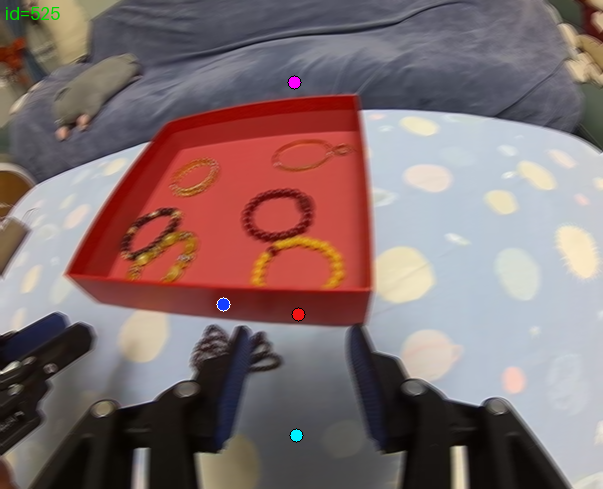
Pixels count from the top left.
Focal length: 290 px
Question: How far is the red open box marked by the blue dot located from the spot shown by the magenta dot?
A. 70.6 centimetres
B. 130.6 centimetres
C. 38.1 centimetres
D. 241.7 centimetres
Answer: A. 70.6 centimetres

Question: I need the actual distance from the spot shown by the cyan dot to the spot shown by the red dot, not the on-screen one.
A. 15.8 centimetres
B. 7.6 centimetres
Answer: B. 7.6 centimetres

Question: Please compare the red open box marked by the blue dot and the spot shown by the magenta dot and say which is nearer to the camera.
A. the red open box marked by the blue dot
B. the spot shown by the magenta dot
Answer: A. the red open box marked by the blue dot

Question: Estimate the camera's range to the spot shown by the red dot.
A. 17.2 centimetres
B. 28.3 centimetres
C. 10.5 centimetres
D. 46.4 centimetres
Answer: A. 17.2 centimetres

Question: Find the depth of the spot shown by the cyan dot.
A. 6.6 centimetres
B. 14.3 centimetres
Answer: B. 14.3 centimetres

